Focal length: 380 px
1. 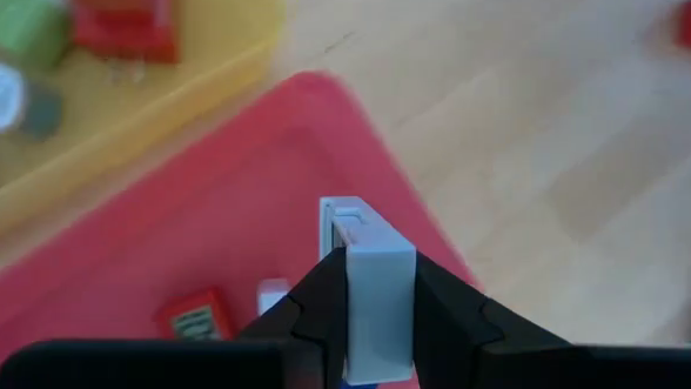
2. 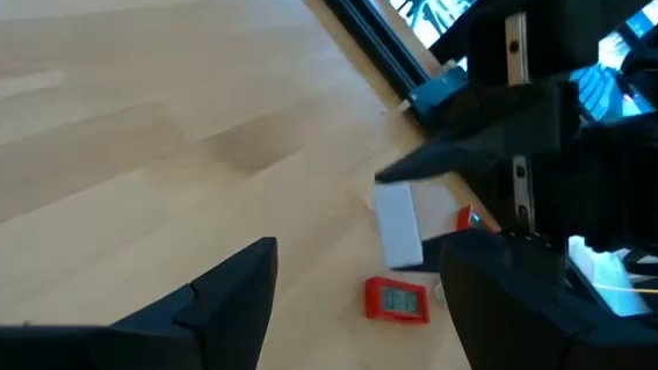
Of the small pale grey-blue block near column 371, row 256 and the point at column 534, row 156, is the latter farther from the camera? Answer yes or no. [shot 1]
Yes.

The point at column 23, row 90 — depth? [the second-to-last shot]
About 17.9 centimeters.

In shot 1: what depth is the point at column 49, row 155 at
About 20.7 centimeters.

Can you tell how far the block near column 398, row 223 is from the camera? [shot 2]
About 16.0 centimeters.

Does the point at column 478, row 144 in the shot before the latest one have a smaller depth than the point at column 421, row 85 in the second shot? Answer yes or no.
Yes.

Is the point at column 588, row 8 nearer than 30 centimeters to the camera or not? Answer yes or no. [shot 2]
Yes.

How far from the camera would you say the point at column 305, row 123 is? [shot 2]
About 39.8 centimeters.

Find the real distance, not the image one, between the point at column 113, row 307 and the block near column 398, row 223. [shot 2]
About 18.3 centimeters.

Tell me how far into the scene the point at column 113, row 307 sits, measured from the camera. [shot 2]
About 22.3 centimeters.

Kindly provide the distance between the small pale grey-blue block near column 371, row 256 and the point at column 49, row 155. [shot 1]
About 21.2 centimeters.

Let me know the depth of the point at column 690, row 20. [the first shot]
About 29.1 centimeters.

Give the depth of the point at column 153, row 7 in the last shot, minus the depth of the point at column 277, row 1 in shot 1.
11.9 centimeters.

